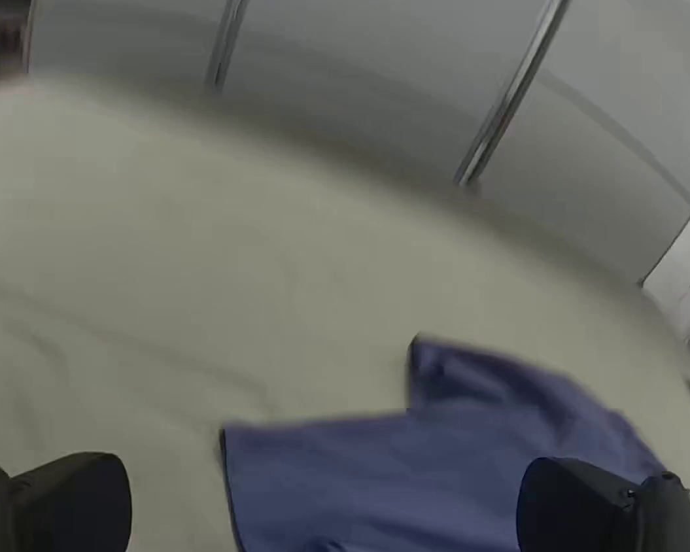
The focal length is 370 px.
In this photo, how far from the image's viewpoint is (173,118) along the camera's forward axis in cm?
52.9

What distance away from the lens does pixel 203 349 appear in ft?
0.855

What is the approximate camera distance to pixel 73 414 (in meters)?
0.182

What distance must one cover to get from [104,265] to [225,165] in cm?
24.8

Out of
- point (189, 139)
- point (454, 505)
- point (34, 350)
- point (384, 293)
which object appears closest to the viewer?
point (34, 350)

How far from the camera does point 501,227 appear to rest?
2.444ft

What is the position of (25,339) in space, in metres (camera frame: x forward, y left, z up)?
(0.196, 0.226, -0.044)

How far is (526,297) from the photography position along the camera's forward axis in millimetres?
543

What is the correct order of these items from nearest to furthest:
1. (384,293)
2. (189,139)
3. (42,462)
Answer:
1. (42,462)
2. (384,293)
3. (189,139)

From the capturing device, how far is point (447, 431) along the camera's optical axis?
0.290 metres

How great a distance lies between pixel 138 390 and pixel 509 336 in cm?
41.4

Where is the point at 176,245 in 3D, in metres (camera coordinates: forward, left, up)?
(0.326, 0.159, 0.029)

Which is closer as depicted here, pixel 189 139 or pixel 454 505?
pixel 454 505

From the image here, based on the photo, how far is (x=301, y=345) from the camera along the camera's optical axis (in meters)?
0.304

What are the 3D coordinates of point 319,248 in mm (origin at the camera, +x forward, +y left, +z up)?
(415, 28, 31)

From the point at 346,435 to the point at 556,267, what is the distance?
2.187ft

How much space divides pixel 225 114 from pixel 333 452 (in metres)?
0.608

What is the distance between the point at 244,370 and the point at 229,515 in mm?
108

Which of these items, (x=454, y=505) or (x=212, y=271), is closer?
(x=454, y=505)

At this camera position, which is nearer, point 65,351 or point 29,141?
point 65,351

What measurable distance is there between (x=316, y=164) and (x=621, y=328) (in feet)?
2.324

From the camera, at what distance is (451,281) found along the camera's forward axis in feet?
1.571

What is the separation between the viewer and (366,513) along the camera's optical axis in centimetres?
21.7
